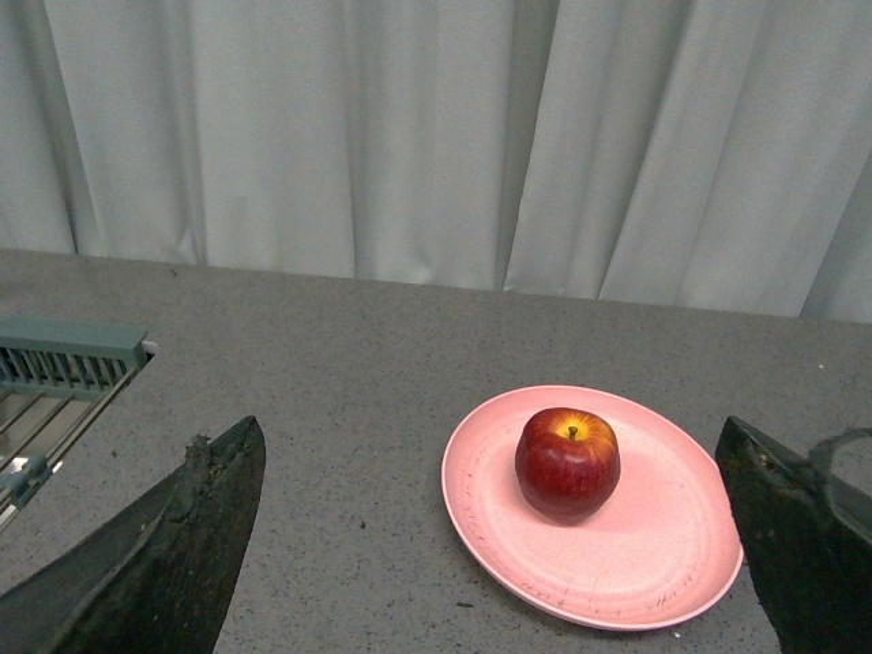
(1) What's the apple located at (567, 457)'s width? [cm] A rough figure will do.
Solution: Just about 7 cm.
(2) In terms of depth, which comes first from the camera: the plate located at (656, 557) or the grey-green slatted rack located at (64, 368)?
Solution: Looks like the plate.
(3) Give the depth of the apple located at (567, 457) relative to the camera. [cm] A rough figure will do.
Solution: The depth is 38 cm.
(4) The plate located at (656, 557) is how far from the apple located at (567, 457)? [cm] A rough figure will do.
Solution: I get 11 cm.
